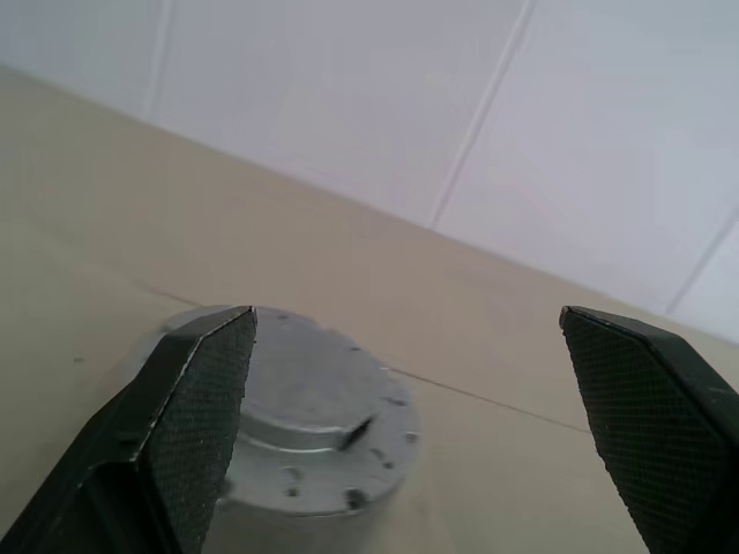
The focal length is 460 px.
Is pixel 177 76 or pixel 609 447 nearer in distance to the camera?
pixel 609 447

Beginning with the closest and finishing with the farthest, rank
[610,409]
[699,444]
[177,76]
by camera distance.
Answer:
[699,444]
[610,409]
[177,76]

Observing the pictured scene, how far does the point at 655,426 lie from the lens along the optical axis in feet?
0.226

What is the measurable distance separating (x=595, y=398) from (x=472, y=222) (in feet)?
1.904

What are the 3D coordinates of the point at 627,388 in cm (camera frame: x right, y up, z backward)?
(4.4, -1.8, -7.6)

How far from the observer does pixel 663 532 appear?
0.222 feet

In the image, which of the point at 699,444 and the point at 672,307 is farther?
the point at 672,307

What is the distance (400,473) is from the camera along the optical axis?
16.2cm

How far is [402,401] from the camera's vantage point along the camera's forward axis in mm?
202

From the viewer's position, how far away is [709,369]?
0.067 metres

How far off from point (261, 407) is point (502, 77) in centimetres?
55.8

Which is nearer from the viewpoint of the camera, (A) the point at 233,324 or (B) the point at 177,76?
(A) the point at 233,324

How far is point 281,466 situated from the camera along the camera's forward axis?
14.5 cm

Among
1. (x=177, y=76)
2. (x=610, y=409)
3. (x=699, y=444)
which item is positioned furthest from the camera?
(x=177, y=76)

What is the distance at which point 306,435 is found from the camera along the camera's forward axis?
6.06 inches

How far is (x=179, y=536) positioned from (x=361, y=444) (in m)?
0.109

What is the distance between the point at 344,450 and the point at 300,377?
1.28 inches

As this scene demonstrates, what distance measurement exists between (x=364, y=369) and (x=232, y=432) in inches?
4.57

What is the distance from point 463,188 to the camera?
2.068ft

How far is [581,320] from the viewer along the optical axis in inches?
3.62

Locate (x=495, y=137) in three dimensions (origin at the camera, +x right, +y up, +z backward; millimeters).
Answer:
(171, 192, -603)

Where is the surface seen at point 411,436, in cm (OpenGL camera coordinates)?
(1.8, -6.2, -18.2)
